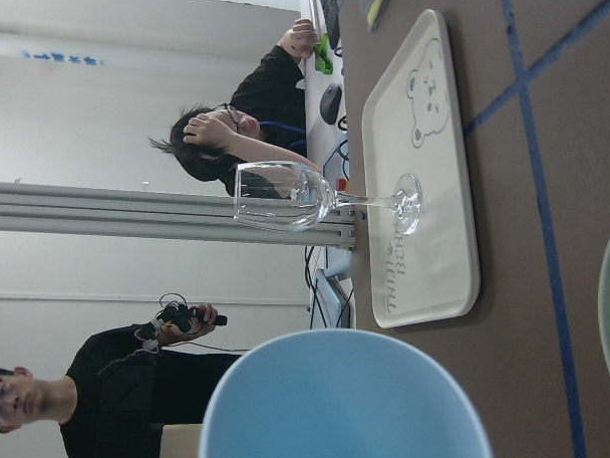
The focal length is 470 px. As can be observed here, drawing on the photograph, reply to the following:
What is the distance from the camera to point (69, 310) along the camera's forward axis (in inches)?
92.32

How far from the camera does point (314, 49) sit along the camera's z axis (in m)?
1.394

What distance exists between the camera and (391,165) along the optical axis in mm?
588

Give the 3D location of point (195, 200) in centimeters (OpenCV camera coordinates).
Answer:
(-15.6, -4.1, 66.1)

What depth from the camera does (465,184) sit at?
0.414 m

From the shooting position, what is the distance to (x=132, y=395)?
1135 millimetres

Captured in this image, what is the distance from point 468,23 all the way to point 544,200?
0.649ft

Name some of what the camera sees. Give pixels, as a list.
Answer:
- cup (346, 404)

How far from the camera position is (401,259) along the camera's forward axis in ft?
1.787

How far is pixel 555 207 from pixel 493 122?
104 mm

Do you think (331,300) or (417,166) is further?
(331,300)

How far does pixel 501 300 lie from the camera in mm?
370

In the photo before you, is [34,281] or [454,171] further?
[34,281]

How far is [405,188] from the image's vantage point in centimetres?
53.7

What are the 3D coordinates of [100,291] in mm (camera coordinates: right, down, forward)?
(-1056, 325, 2404)

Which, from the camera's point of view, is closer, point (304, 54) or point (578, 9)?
point (578, 9)

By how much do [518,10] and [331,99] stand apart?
0.845 m

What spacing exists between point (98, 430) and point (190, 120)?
79.1 centimetres
